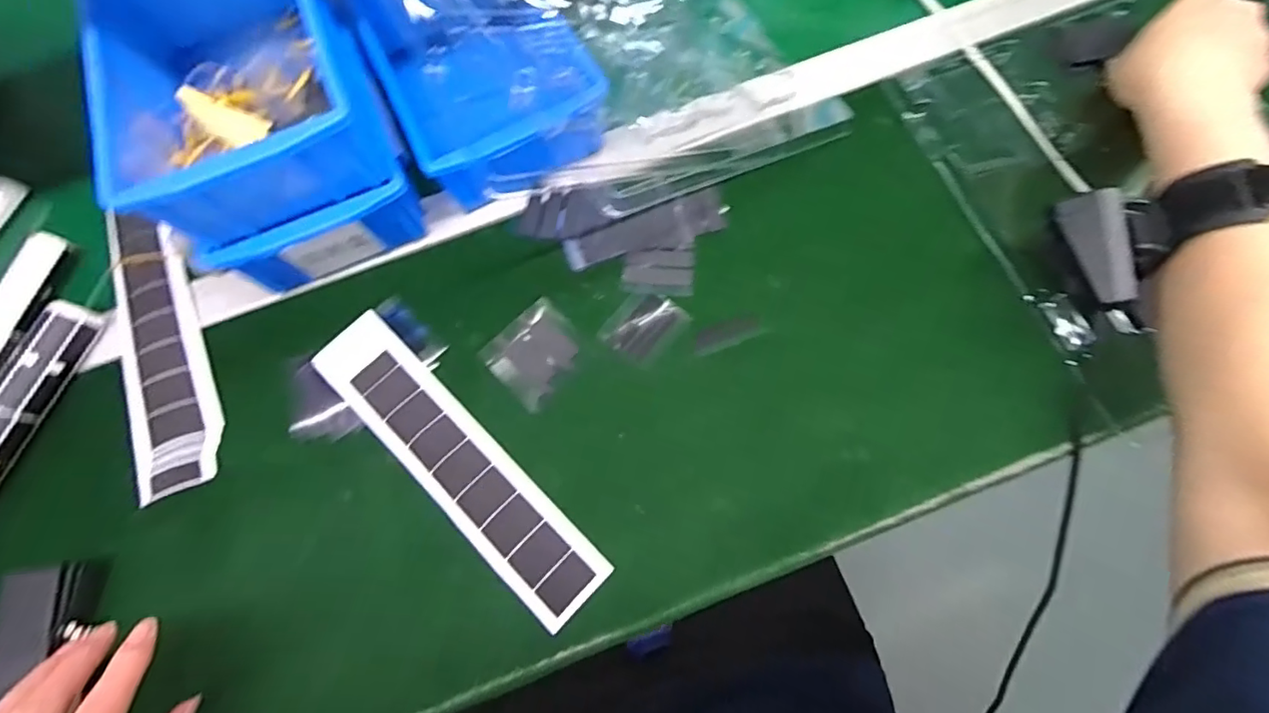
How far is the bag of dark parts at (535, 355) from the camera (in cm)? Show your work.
Edge pixels: (501, 382), (568, 320)
Physical size ≈ 6.3 cm
Size in pixels = √((568 - 501)² + (382 - 320)²) = 91 px
Focal length ≈ 550 px
Depth = focal length × physical size / size in pixels = 550 × 6.3 / 91 = 38.1 cm
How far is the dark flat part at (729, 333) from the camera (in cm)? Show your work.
Edge pixels: (693, 346), (763, 322)
Physical size ≈ 5.1 cm
Size in pixels = √((763 - 693)² + (346 - 322)²) = 74 px
Depth = focal length × physical size / size in pixels = 550 × 5.1 / 74 = 37.9 cm
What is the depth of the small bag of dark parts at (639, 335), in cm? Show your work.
Edge pixels: (671, 298), (619, 354)
Physical size ≈ 5.3 cm
Size in pixels = √((671 - 619)² + (354 - 298)²) = 76 px
Depth = focal length × physical size / size in pixels = 550 × 5.3 / 76 = 38.4 cm
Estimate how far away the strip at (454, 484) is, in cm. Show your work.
Edge pixels: (336, 335), (583, 602)
Physical size ≈ 23.8 cm
Size in pixels = √((583 - 336)² + (602 - 335)²) = 364 px
Depth = focal length × physical size / size in pixels = 550 × 23.8 / 364 = 36.0 cm
